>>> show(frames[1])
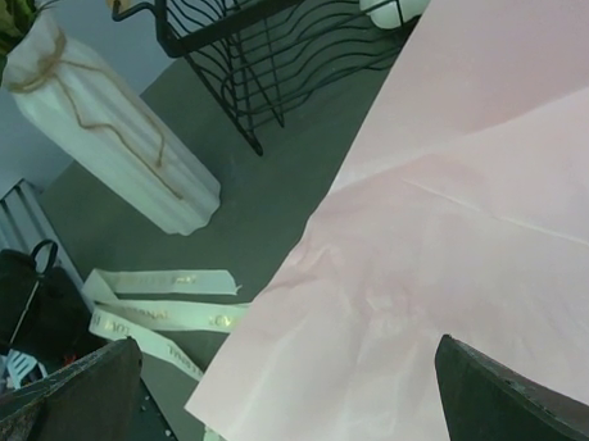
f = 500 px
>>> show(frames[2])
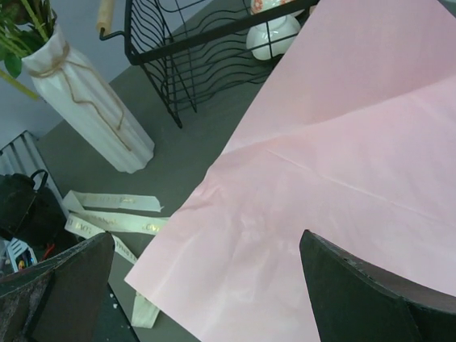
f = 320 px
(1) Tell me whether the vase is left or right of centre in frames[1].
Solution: Left.
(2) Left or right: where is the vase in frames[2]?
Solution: Left.
